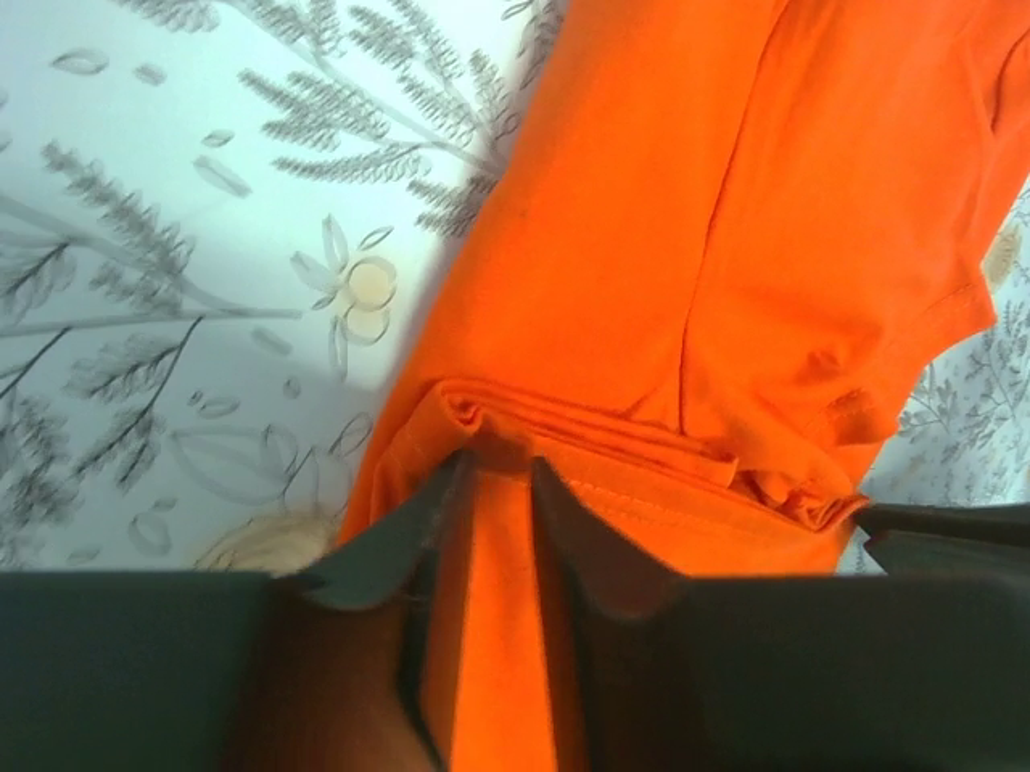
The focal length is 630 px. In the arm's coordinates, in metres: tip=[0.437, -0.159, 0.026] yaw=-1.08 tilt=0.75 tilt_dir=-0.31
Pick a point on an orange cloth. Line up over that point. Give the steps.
Orange cloth: at (710, 280)
Spot straight below the gripper: (491, 464)
Gap right in the picture ≈ 0.068 m
Gap up in the picture ≈ 0.038 m
Picture right, in the arm's axes = (cos(yaw), sin(yaw)) = (cos(-1.08), sin(-1.08)) = (0.471, -0.882)
Picture up, in the arm's axes = (-sin(yaw), cos(yaw)) = (0.882, 0.471)
Move = gap right × picture right + gap up × picture up = 0.068 × (0.471, -0.882) + 0.038 × (0.882, 0.471) = (0.066, -0.042) m
Goal = tip + move = (0.437, -0.159) + (0.066, -0.042) = (0.503, -0.201) m
Distance to move = √(0.066² + (-0.042)²) = 0.078 m
Lined up before moving (within 0.02 m)? 0.078 ≥ 0.02, so no
